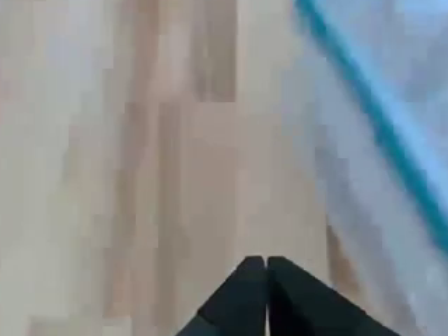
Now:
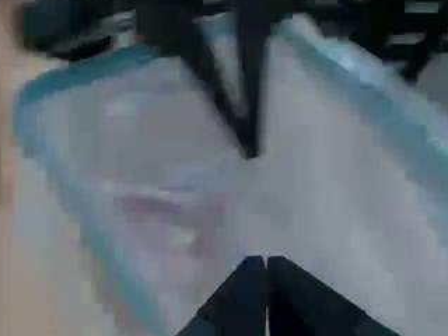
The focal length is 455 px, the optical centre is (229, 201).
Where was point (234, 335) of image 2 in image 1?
on the gripper
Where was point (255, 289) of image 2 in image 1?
on the gripper
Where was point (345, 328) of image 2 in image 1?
on the gripper
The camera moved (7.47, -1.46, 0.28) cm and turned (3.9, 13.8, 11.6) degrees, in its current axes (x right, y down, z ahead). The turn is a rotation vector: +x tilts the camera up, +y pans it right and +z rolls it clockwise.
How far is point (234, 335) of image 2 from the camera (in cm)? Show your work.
Match in image 1: it moves with the camera, so can't triangulate
Depth ≈ 6.6 cm
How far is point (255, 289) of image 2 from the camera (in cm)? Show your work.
Match in image 1: it moves with the camera, so can't triangulate
Depth ≈ 8.5 cm
